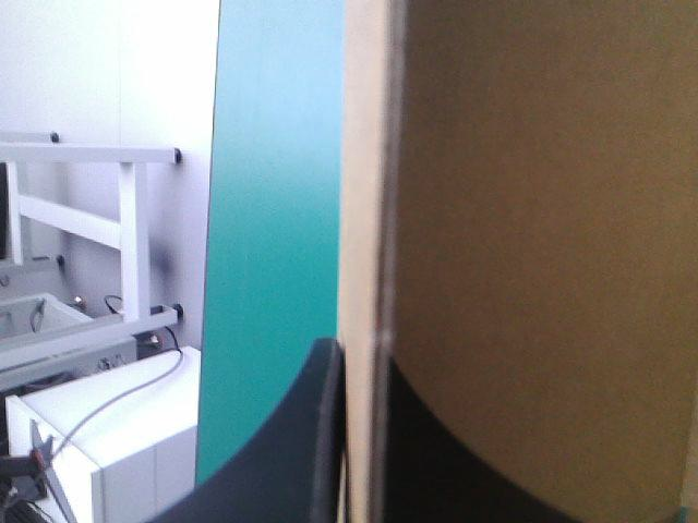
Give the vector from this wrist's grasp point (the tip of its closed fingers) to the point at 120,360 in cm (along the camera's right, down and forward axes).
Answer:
(-91.9, 48.4, 210.2)

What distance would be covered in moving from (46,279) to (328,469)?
353.6 cm

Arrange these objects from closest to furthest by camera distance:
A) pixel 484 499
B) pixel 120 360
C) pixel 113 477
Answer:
1. pixel 484 499
2. pixel 113 477
3. pixel 120 360

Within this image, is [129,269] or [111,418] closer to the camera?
[111,418]

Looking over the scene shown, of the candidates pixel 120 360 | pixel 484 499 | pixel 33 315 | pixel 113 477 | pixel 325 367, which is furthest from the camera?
pixel 33 315

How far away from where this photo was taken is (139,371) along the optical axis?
1814 millimetres

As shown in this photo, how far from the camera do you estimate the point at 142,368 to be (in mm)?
1831

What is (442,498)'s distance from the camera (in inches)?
2.44

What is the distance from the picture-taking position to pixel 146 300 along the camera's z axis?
2.339 metres

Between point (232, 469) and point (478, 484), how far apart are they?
3.1 cm

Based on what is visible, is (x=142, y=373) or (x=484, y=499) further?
(x=142, y=373)

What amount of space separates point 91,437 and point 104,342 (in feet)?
2.423

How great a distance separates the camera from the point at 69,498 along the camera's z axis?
1492 mm

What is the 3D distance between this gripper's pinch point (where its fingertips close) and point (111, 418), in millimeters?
1663

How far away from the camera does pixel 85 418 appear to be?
1.540 meters

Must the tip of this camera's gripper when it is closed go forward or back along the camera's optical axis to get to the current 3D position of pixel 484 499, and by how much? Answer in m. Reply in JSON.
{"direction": "back", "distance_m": 0.058}

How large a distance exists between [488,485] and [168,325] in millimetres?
2334

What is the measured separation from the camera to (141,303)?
91.28 inches

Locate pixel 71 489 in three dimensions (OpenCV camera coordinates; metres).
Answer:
(-0.740, 0.693, 1.475)

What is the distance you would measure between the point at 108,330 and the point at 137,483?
2.705 ft

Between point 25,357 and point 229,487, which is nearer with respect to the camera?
point 229,487

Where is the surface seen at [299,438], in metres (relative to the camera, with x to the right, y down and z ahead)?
(-0.007, 0.029, 0.077)

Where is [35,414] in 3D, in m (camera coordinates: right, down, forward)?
(-0.897, 0.524, 1.579)

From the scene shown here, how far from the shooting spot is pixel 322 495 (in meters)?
0.063

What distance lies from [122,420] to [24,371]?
687 mm

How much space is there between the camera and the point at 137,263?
2.292m
